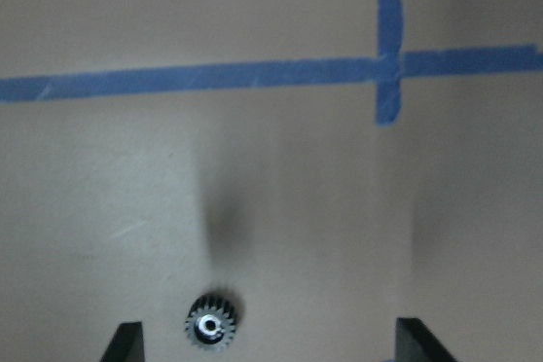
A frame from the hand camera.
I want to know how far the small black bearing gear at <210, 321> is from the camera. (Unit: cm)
It's roughly 19.4 cm from the lens.
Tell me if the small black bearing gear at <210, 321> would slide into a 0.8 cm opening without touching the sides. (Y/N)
N
